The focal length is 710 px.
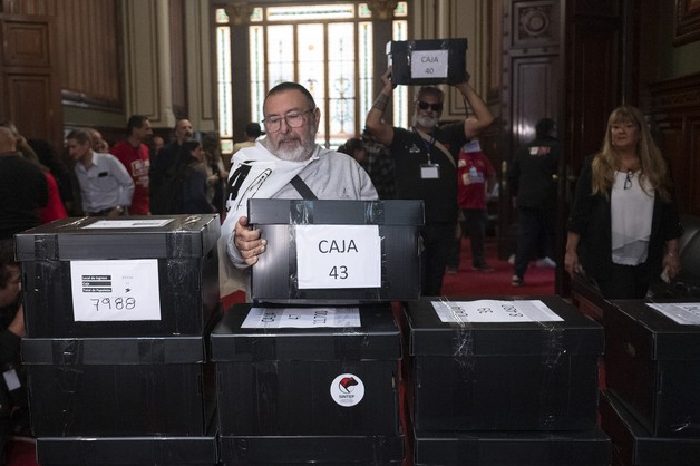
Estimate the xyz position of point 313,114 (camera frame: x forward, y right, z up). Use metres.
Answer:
(2.17, -0.11, 0.36)

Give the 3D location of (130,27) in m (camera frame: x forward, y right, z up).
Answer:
(9.59, -2.96, 2.78)

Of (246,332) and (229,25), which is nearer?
(246,332)

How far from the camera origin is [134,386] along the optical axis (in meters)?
1.49

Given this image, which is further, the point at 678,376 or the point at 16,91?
the point at 16,91

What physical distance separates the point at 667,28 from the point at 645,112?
0.55 meters

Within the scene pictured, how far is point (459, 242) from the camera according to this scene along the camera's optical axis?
6954 mm

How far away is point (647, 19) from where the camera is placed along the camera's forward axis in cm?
480

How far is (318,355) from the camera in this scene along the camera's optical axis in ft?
4.68

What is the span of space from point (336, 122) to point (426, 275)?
8.29 m

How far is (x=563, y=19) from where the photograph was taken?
15.7 ft

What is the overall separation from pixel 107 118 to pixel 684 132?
262 inches

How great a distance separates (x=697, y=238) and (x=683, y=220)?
1.11 ft

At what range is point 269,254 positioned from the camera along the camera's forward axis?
155cm

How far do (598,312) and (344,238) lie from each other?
3.11 meters

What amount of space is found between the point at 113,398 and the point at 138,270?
0.91 feet

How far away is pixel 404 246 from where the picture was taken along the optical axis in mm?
1542

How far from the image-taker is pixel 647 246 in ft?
10.1

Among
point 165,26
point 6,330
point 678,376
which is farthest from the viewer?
point 165,26

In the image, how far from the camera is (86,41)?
322 inches

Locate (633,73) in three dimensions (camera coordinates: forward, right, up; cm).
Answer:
(484, 190, 107)

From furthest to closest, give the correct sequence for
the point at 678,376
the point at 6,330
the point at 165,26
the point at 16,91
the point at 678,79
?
the point at 165,26, the point at 16,91, the point at 678,79, the point at 6,330, the point at 678,376
